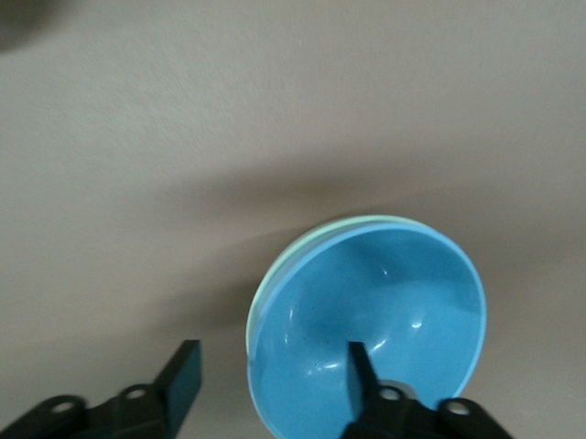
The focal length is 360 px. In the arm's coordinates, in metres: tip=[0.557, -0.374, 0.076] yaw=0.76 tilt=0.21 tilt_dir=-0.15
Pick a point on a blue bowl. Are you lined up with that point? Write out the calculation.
Blue bowl: pixel (385, 319)
Where the gripper would land: (267, 303)
Offset right in the picture ≈ 0.078 m
Offset up in the picture ≈ -0.021 m
Picture right, in the arm's axes = (cos(yaw), sin(yaw)) = (cos(0.76), sin(0.76)) = (0.725, 0.689)
Picture up, in the arm's axes = (-sin(yaw), cos(yaw)) = (-0.689, 0.725)
Move = offset right * picture right + offset up * picture up = 0.078 * (0.725, 0.689) + (-0.021) * (-0.689, 0.725) = (0.071, 0.039) m
Goal = tip + move = (0.557, -0.374) + (0.071, 0.039) = (0.628, -0.335) m
Distance to move = sqrt(0.071^2 + 0.039^2) = 0.081 m
Lined up (within 0.02 m)? 0.081 >= 0.02, so no
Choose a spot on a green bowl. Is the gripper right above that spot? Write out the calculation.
Green bowl: pixel (264, 284)
Where the gripper would land: (267, 303)
Offset right in the picture ≈ -0.001 m
Offset up in the picture ≈ 0.022 m
Picture right, in the arm's axes = (cos(yaw), sin(yaw)) = (cos(0.76), sin(0.76)) = (0.725, 0.689)
Picture up, in the arm's axes = (-sin(yaw), cos(yaw)) = (-0.689, 0.725)
Move = offset right * picture right + offset up * picture up = -0.001 * (0.725, 0.689) + 0.022 * (-0.689, 0.725) = (-0.016, 0.015) m
Goal = tip + move = (0.557, -0.374) + (-0.016, 0.015) = (0.541, -0.359) m
Distance to move = sqrt((-0.016)^2 + 0.015^2) = 0.022 m
Lined up (within 0.02 m)? 0.022 >= 0.02, so no
